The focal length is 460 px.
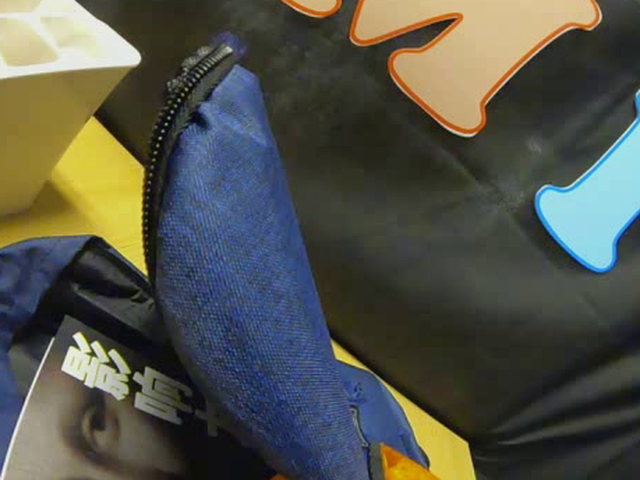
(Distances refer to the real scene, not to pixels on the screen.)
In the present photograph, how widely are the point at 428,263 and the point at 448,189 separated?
4.60 inches

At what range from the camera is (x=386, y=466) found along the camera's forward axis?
10.9 cm

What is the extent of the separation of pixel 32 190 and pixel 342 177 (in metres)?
0.371

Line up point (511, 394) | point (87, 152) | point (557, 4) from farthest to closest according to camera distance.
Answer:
point (511, 394) → point (87, 152) → point (557, 4)

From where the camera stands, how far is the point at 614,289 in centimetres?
56.8

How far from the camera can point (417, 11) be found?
0.477m

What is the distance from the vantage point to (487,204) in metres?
0.553

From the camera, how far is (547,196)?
1.762ft

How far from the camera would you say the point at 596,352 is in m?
0.604

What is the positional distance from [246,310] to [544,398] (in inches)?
29.25

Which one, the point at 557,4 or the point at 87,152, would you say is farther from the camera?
the point at 87,152

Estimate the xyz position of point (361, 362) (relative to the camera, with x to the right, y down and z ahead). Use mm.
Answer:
(61, 209, 651)

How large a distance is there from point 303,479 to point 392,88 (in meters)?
0.526

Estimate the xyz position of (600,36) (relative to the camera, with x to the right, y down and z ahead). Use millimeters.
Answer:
(362, -315, 450)

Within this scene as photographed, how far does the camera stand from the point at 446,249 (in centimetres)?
57.8

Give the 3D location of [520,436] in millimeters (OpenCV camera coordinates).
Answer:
(354, 400, 671)

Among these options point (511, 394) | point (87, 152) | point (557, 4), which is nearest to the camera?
point (557, 4)

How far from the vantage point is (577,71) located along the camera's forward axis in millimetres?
475

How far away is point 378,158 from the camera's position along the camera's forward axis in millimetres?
556

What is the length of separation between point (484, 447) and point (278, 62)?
2.580 ft

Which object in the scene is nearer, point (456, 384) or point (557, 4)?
point (557, 4)

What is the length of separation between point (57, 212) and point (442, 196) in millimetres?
459

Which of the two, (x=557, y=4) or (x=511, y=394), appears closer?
(x=557, y=4)
